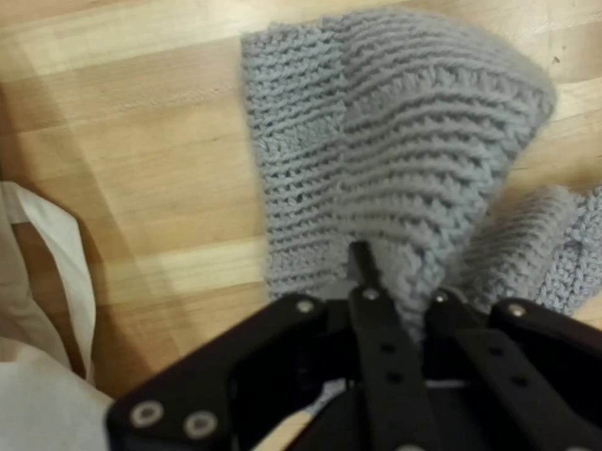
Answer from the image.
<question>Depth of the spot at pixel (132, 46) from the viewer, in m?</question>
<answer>0.237 metres</answer>
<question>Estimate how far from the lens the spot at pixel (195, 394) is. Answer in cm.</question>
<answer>8.7 centimetres</answer>
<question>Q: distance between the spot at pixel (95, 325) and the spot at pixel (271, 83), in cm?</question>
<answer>17.9 centimetres</answer>
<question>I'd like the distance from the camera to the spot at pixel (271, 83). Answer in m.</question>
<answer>0.222 metres</answer>
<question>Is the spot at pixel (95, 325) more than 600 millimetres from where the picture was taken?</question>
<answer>no</answer>
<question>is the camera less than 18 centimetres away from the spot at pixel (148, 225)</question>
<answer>no</answer>
